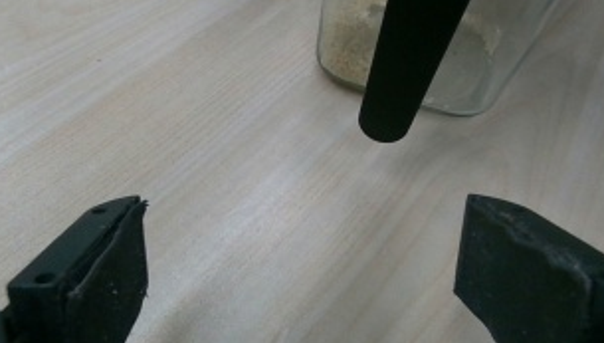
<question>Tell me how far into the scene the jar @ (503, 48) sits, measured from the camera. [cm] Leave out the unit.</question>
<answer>14.4</answer>
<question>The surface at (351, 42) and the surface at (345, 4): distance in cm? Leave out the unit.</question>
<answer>1.3</answer>
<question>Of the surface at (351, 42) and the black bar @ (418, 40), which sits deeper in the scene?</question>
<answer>surface at (351, 42)</answer>
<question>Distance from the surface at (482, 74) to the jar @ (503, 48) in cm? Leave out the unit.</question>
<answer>1.1</answer>
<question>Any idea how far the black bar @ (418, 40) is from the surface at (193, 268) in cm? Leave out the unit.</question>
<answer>8.8</answer>
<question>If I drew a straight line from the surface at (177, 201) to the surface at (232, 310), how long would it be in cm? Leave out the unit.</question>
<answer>4.1</answer>
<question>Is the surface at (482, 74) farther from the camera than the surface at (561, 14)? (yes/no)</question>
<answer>No</answer>
